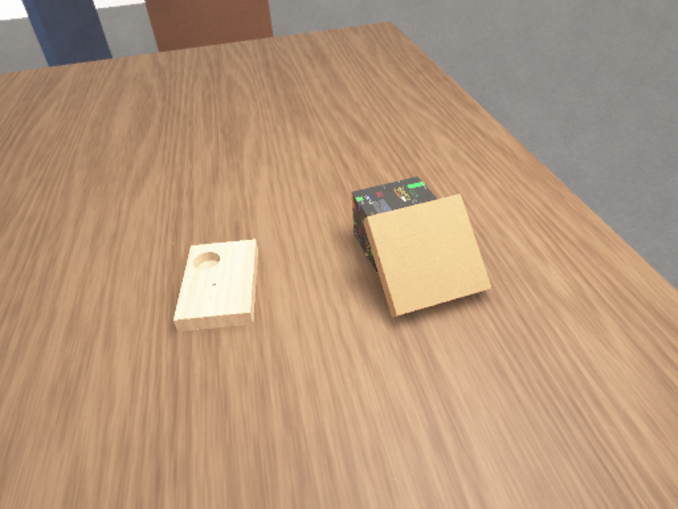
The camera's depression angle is 39 degrees.
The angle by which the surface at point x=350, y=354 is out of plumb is 90 degrees.
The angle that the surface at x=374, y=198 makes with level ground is 0 degrees.
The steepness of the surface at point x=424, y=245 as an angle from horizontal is 41 degrees.
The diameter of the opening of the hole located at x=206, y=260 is 0.03 m.
